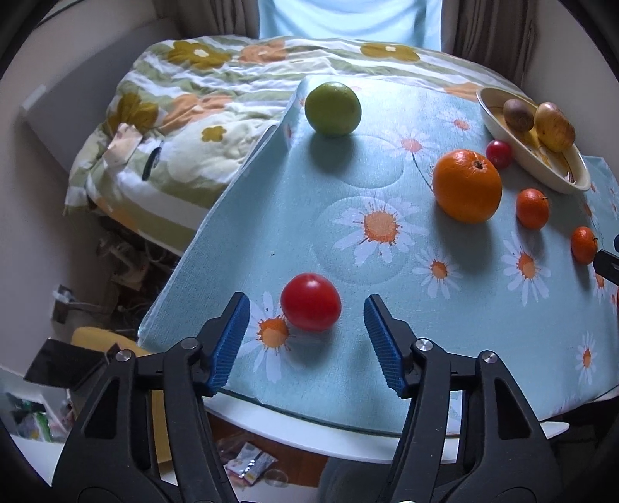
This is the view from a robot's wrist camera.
Question: Which side of the small red tomato located at (x=310, y=299), left or right from the camera's view, can a gripper come in from sideways with no risk of bumping the orange located at (x=467, y=187)?
Answer: left

Question: In 'from the camera, the orange located at (x=467, y=187) is on the ___ of the small red tomato located at (x=310, y=299)', which option is incorrect, right or left?
Answer: left

